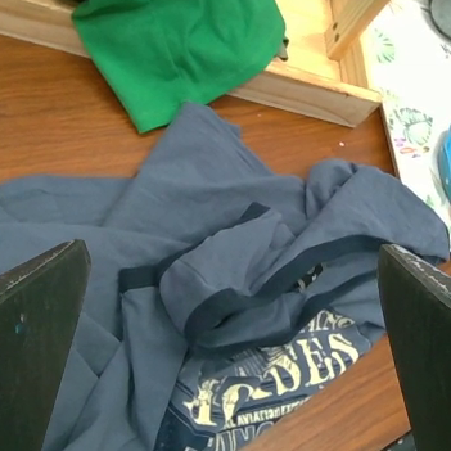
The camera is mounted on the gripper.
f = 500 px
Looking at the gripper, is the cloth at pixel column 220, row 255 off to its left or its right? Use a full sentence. To reach the cloth at pixel column 220, row 255, the hand has to go left.
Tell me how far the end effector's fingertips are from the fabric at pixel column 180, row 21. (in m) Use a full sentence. Distance from the claw tips to the fabric at pixel column 180, row 21 is estimated at 0.359 metres.
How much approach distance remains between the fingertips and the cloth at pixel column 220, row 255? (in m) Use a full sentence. The along-axis distance from the fingertips to the cloth at pixel column 220, row 255 works out to 0.105 metres.
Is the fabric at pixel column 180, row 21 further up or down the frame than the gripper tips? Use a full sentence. In the frame, the fabric at pixel column 180, row 21 appears further up.
